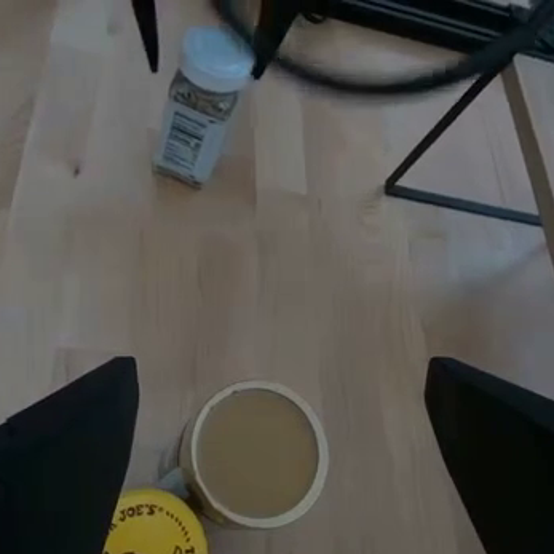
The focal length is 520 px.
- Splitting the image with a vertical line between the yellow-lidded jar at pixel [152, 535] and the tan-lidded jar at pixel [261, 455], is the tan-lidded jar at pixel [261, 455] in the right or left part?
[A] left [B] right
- B
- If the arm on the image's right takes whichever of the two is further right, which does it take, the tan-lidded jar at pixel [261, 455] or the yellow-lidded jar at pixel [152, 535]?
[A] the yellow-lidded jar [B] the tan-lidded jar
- B
